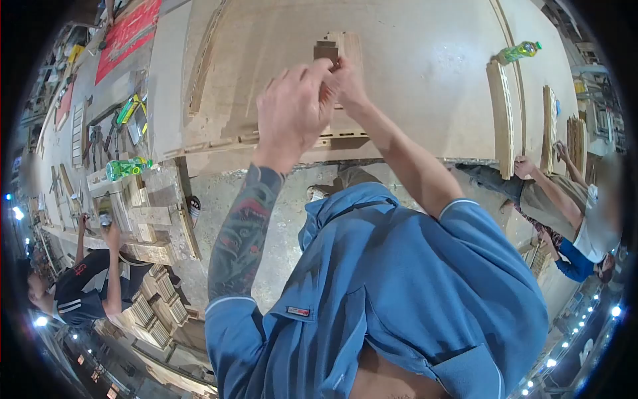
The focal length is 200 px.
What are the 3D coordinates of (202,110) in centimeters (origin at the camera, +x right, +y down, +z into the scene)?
(-36.0, -26.7, 48.6)

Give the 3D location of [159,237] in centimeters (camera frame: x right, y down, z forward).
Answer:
(-74.4, 16.8, 69.1)

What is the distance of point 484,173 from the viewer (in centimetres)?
95.3

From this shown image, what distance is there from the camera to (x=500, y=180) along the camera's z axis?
837 mm

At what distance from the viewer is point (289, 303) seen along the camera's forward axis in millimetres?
231

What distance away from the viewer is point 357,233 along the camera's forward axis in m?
0.37

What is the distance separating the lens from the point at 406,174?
328mm

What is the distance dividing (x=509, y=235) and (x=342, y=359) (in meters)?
2.88

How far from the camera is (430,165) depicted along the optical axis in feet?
0.98

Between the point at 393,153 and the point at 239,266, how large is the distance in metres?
0.30

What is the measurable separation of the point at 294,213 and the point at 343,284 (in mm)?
1227

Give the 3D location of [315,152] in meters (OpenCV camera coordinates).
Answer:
(-0.020, -0.125, 0.521)

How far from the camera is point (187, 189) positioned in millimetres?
1306

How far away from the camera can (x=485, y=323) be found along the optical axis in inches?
4.74

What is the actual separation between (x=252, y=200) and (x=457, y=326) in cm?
26.0

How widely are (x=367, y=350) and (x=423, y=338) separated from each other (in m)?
0.05

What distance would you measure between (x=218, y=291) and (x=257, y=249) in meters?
0.09

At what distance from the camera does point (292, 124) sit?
0.696 feet
